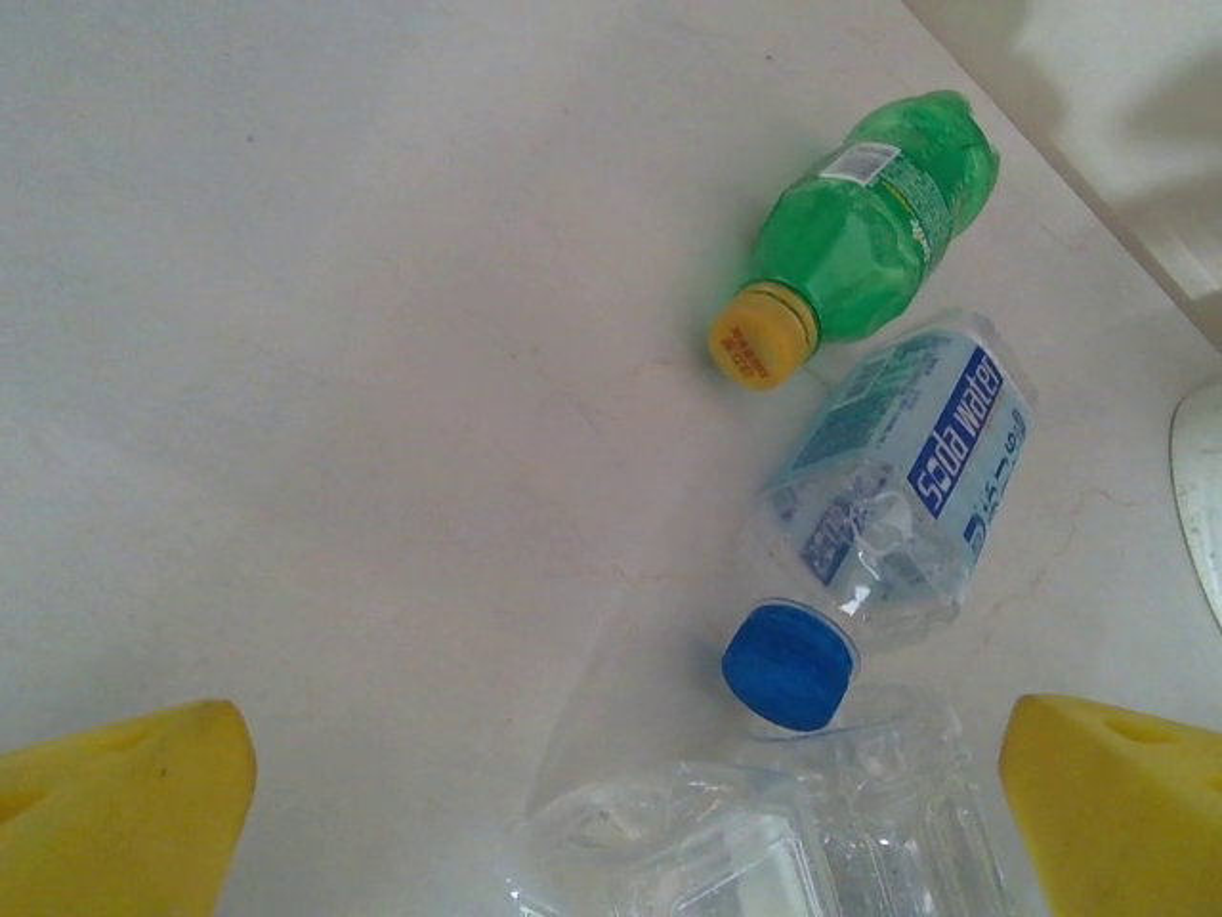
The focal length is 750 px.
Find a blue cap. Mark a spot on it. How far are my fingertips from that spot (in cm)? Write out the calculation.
Where the fingertips would meet: pixel (624, 736), depth ≈ 9.4 cm
Blue cap: pixel (787, 663), depth ≈ 18.7 cm
Ahead = object depth - fingertip depth = 18.7 - 9.4 = 9.3 cm
Right of the fingertips ≈ 4.2 cm
Down from the fingertips ≈ 1.7 cm
Straight-line distance = √(ahead² + right² + down²) = √(9.3² + 4.2² + 1.7²) = 10.3 cm
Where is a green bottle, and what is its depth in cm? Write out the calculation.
Position in the image: (860, 230)
Edges: (794, 185), (909, 300)
Span in the image = √((909 - 794)² + (300 - 185)²) = 163 px
True span ≈ 5.4 cm
Distance = focal length · true span / span in the image = 750 · 5.4 / 163 = 24.8 cm
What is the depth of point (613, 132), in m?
0.263
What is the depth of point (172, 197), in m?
0.173
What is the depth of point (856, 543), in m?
0.201
